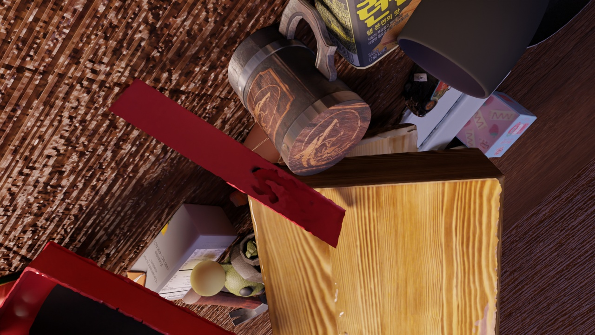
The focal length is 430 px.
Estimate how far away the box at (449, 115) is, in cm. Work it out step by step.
Opposite edges: (417, 133), (487, 98)
True size ~ 12.2 cm
Size in the image = sqrt((487 - 417)**2 + (133 - 98)**2) = 78 px
Depth = focal length * true size / size in the image = 430 * 12.2 / 78 = 67.3 cm
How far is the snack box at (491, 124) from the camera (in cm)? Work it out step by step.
Opposite edges: (510, 96), (467, 147)
True size ~ 11.6 cm
Size in the image = sqrt((510 - 467)**2 + (147 - 96)**2) = 67 px
Depth = focal length * true size / size in the image = 430 * 11.6 / 67 = 74.4 cm
